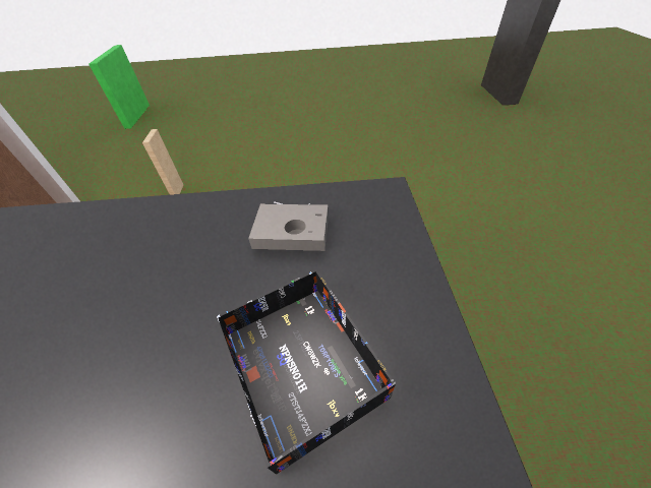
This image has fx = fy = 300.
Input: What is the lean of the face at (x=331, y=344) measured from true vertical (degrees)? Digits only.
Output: 90
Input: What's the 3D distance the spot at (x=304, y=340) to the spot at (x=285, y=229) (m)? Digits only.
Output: 0.243
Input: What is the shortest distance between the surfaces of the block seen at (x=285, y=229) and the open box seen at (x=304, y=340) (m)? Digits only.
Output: 0.095
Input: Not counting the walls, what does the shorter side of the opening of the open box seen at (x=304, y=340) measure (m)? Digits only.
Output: 0.168
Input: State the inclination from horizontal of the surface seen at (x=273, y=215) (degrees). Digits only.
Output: 0
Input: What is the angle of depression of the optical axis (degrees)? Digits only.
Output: 47
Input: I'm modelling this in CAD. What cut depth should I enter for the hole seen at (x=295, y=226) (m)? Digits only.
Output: 0.029
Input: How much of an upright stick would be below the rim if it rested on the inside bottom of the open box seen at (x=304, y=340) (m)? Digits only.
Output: 0.057
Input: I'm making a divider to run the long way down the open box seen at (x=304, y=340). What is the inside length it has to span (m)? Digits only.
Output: 0.206
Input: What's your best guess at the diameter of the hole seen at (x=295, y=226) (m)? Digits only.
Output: 0.044
